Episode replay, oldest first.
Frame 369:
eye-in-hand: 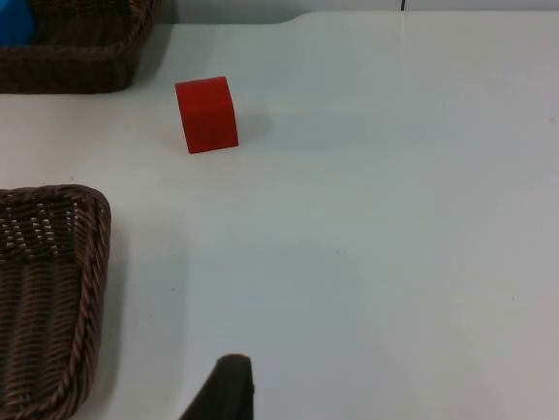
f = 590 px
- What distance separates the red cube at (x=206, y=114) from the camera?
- 53.6 centimetres
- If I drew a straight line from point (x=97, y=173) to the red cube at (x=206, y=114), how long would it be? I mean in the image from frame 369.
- 11.9 centimetres
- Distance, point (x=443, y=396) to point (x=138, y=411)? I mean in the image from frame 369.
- 20.6 centimetres
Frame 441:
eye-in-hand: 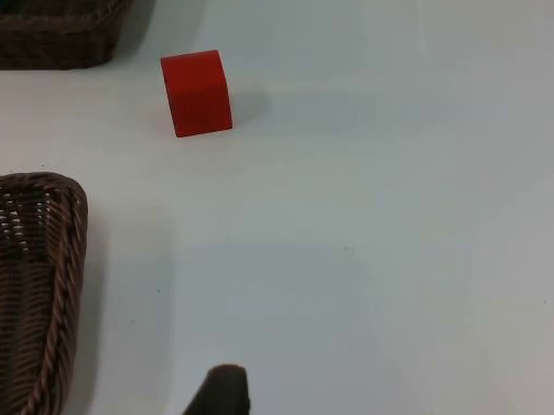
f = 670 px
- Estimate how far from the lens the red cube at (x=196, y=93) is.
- 53.6 centimetres
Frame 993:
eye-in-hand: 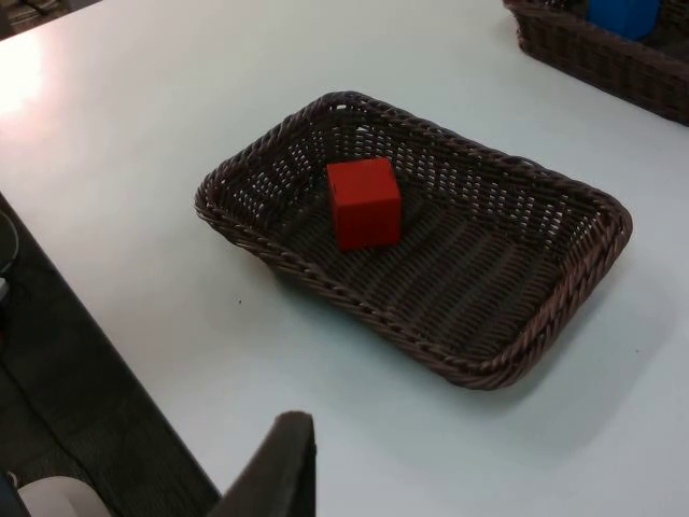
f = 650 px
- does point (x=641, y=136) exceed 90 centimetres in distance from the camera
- nope
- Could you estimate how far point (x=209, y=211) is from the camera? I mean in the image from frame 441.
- 51.3 centimetres
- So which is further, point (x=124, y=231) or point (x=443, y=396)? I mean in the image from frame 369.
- point (x=124, y=231)
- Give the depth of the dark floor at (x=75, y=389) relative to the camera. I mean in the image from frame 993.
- 140.0 centimetres
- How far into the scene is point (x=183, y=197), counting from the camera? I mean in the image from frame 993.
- 60.2 centimetres
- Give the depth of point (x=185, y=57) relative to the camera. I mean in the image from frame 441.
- 55.4 centimetres
